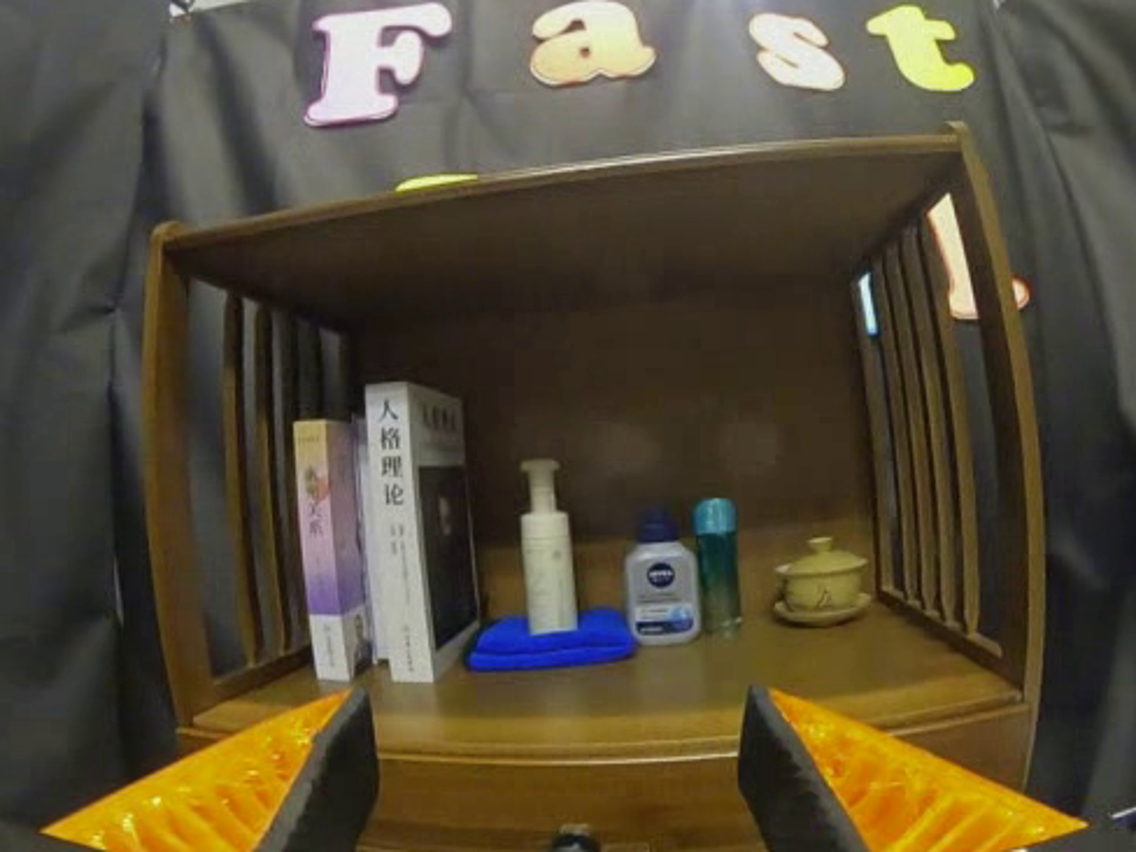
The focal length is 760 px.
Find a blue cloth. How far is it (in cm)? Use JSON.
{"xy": [599, 639], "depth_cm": 59.6}
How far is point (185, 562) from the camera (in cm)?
46.4
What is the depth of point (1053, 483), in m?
1.223
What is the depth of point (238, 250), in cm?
50.8
